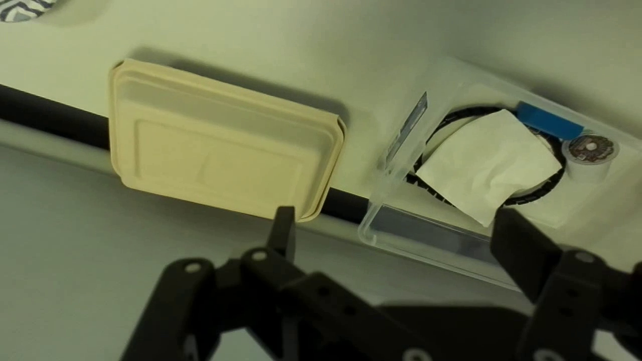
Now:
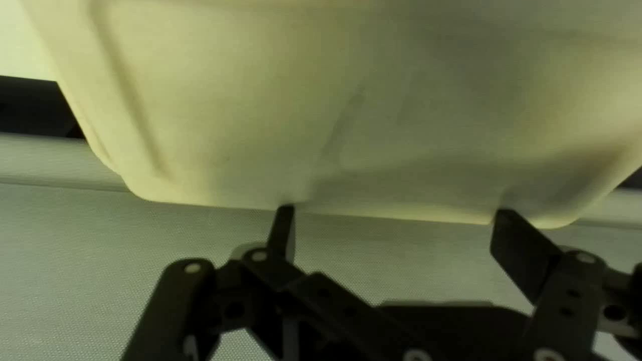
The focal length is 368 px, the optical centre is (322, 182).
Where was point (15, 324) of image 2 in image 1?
[24, 218]
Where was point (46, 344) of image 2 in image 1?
[39, 230]
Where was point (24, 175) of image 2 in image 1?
[42, 151]
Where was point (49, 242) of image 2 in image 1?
[49, 186]
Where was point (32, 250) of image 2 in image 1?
[39, 188]
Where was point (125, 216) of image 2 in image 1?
[94, 183]
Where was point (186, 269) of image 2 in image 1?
on the gripper
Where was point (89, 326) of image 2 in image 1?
[63, 227]
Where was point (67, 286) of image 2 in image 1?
[55, 208]
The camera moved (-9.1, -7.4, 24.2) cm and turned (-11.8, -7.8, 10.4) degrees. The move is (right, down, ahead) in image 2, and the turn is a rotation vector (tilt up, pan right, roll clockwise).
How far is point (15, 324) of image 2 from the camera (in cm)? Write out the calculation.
In image 1: (24, 218)
Lens distortion: small
Without the rotation = (24, 218) rotated by (11.8, 7.8, -10.4) degrees = (105, 186)
Disparity in y = 186 - 324 = -138 px
Pixels from centre = 186 - 182 = 4 px
Depth = (focal length × move down - pixels from centre × move ahead) / disparity = (368 × (-7.4) - 4 × 24.2) / (-138) = (-2723.2 - 96.8) / (-138) = -2820 / (-138) = 20.4 cm
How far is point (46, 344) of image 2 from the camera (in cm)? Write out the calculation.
In image 1: (39, 230)
Lens distortion: small
Without the rotation = (39, 230) rotated by (11.8, 7.8, -10.4) degrees = (121, 194)
Disparity in y = 194 - 344 = -150 px
Pixels from centre = 194 - 182 = 12 px
Depth = (focal length × move down - pixels from centre × move ahead) / disparity = (368 × (-7.4) - 12 × 24.2) / (-150) = (-2723.2 - 290.4) / (-150) = -3013.6 / (-150) = 20.1 cm
